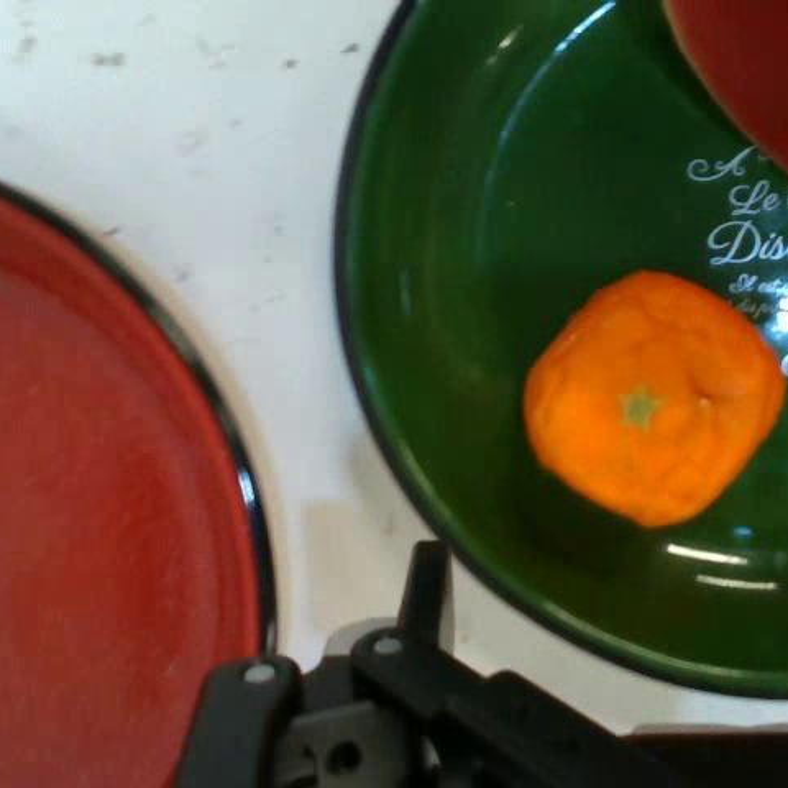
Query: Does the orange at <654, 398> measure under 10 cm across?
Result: Yes
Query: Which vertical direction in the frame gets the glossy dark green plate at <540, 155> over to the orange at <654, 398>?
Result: Down
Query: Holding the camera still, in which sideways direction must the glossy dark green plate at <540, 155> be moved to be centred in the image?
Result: Left
